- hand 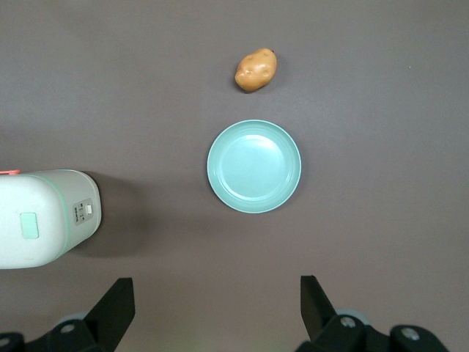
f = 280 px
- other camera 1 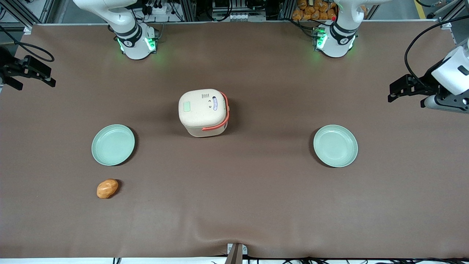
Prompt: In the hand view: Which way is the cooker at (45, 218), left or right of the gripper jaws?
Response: left

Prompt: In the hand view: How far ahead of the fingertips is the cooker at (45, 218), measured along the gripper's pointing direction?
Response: ~30.0 centimeters

